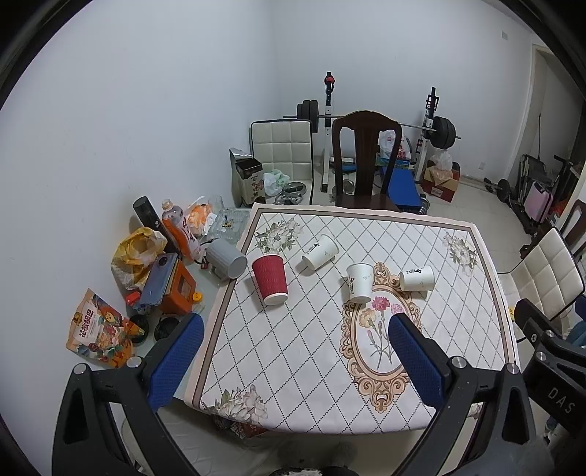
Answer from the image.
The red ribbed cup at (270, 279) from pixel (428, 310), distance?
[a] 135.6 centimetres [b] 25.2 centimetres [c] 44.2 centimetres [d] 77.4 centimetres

[c] 44.2 centimetres

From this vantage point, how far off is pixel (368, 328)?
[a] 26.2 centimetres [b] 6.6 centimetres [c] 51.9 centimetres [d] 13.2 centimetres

[c] 51.9 centimetres

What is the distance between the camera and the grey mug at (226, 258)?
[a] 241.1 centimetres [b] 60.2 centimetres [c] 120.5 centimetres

[b] 60.2 centimetres

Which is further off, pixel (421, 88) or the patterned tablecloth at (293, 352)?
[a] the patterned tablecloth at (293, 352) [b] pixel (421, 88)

[b] pixel (421, 88)

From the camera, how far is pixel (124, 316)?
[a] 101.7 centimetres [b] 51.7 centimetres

[b] 51.7 centimetres

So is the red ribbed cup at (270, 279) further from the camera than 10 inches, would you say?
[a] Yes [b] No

[a] Yes

